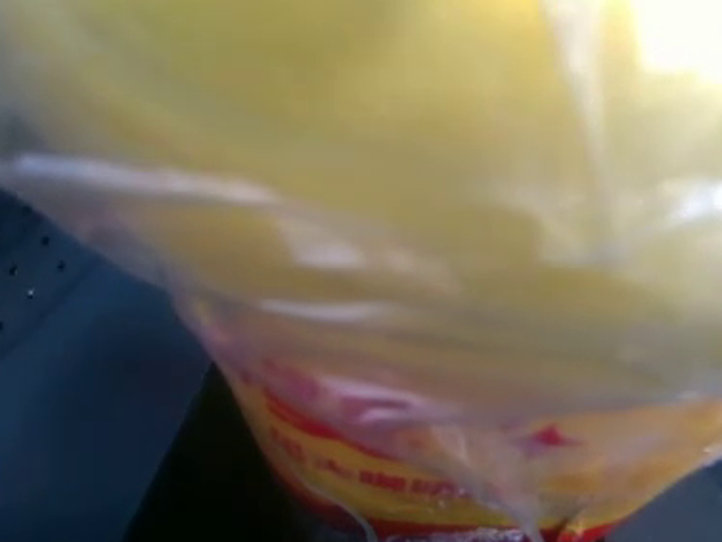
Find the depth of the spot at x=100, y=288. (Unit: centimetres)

Roughly 38.4 cm.

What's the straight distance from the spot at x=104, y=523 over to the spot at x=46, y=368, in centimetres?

Somewhere around 10.0 cm.

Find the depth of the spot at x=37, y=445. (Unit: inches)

That's 12.5 in.

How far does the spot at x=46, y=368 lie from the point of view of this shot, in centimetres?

It's 34.7 cm away.

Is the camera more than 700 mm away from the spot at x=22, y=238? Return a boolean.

False

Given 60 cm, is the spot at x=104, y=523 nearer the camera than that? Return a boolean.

True

